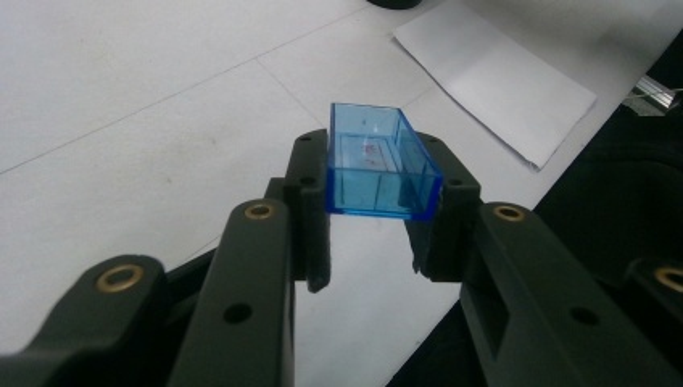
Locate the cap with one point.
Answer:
(379,166)

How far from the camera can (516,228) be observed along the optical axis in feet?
0.249

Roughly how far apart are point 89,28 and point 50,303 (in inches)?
6.89

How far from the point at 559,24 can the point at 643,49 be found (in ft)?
0.294

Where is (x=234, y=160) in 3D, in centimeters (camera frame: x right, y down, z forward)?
(-6.1, -1.9, 20.0)

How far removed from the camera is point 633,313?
0.061 m

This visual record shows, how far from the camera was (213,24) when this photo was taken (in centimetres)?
24.6

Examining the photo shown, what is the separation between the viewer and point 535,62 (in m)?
0.296

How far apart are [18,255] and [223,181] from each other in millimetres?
95

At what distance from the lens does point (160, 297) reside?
63 millimetres

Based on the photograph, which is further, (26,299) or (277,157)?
(277,157)

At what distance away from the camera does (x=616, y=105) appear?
29.2 cm

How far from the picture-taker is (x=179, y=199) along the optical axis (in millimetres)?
183

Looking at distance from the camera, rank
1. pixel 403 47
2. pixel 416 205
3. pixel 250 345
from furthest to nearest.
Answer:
pixel 403 47 > pixel 416 205 > pixel 250 345

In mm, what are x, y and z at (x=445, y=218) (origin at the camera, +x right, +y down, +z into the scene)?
(27, 6, 91)

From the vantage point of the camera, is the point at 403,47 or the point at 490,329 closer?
the point at 490,329

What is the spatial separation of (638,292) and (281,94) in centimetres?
20.9

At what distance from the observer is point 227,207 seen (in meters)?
0.186
